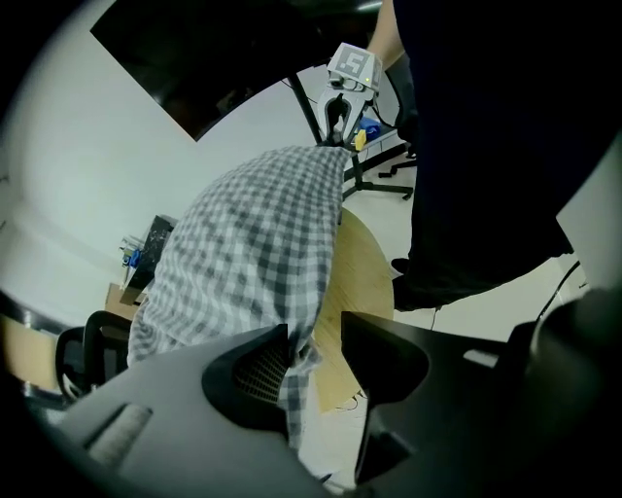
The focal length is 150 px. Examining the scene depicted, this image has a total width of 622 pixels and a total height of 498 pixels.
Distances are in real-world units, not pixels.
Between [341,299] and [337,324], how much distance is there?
4.8cm

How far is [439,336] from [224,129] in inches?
46.16

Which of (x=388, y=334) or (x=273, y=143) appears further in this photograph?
(x=273, y=143)

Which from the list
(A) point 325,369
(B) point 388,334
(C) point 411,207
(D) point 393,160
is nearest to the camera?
(B) point 388,334

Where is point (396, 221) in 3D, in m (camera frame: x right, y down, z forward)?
(0.622, -0.184, 1.020)

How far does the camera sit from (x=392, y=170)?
1172mm

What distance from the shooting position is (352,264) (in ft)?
0.963

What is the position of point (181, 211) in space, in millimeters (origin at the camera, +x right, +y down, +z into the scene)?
(-1100, -283, 961)

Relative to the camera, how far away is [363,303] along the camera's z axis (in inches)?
10.00

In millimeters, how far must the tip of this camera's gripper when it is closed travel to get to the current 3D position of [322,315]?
179

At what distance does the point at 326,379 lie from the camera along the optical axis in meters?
0.211

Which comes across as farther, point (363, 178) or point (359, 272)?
point (363, 178)

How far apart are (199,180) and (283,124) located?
71.1 centimetres

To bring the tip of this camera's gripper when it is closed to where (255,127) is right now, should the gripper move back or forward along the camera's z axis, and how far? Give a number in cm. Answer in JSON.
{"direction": "forward", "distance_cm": 64.9}

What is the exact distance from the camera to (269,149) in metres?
0.905

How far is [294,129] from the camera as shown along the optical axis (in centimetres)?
85.4

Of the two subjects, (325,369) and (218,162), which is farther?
(218,162)

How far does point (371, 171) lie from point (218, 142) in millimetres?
1309

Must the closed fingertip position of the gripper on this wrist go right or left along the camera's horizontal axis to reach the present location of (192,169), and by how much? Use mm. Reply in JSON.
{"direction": "left", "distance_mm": 848}

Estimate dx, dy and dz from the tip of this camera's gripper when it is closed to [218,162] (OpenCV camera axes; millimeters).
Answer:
(-669, -627, 723)

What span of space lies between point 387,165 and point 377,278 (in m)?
1.448

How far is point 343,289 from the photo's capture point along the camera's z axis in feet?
0.912

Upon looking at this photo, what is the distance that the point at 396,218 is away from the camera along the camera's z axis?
3.375 ft

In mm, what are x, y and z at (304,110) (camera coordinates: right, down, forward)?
(-45, -671, 575)

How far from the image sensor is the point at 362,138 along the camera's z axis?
56.5 centimetres

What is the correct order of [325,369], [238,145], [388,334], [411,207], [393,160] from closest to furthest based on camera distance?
[388,334], [325,369], [238,145], [411,207], [393,160]

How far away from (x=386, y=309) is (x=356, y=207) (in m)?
1.047
